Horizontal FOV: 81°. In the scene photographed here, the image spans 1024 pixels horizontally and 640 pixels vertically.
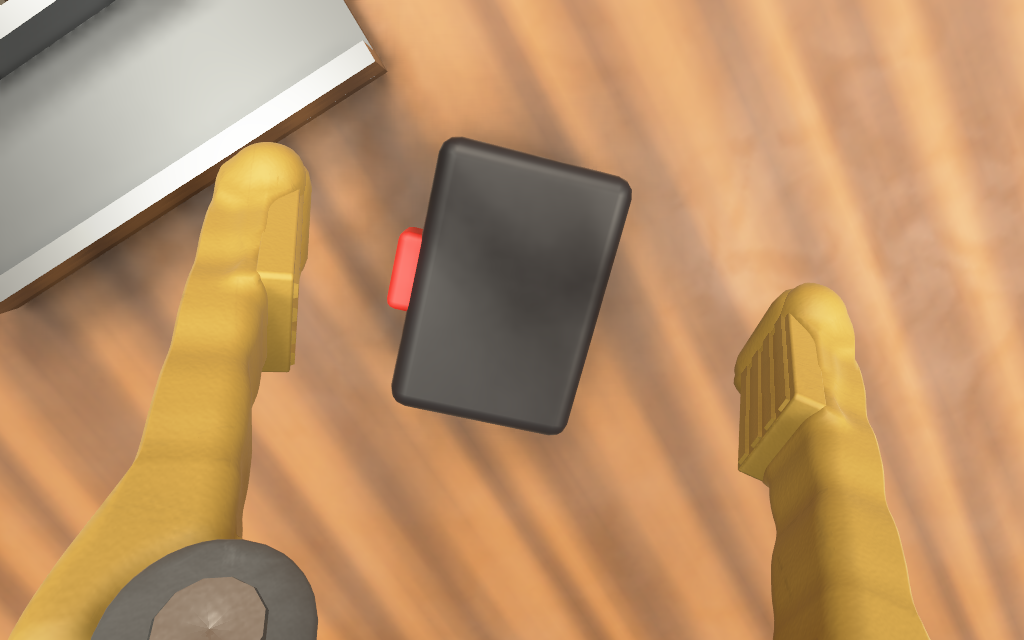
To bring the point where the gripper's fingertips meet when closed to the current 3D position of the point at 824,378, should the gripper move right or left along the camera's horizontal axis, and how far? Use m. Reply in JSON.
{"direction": "right", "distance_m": 0.051}

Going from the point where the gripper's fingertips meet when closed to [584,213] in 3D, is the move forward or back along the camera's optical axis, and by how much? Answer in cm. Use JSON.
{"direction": "forward", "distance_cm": 5.0}

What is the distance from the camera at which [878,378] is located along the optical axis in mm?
258

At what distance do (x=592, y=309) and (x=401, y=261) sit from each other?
63mm

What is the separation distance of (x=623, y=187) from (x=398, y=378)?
94 mm

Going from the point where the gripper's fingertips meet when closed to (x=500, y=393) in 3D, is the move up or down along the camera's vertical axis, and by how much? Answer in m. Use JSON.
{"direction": "down", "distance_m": 0.036}

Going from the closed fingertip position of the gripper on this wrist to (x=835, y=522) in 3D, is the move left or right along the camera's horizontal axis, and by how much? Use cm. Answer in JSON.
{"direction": "right", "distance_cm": 3.9}

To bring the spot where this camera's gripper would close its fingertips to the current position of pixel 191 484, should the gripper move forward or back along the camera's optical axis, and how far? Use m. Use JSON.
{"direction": "back", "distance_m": 0.071}

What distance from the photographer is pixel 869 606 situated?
7.4cm

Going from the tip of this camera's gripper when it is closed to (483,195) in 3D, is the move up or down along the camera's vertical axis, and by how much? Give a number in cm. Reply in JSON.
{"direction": "up", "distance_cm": 2.6}

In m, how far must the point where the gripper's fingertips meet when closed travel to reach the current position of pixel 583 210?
0.056

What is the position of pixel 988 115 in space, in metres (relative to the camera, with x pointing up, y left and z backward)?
(0.079, -0.183, -0.231)

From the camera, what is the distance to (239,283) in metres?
0.091

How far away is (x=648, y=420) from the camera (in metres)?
0.259

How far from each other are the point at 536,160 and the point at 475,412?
0.084 meters

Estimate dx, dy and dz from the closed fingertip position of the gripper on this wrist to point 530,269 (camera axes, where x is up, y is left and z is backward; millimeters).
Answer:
(4, 1, -54)

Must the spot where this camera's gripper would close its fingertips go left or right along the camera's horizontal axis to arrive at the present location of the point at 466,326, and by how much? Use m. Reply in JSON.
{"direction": "left", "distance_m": 0.021}

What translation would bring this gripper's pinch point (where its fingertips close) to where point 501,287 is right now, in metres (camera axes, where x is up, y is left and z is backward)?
(-0.001, 0.010, -0.055)

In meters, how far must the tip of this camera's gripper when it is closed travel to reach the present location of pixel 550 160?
0.062

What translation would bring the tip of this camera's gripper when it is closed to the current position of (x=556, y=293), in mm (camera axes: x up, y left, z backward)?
(-3, -7, -56)
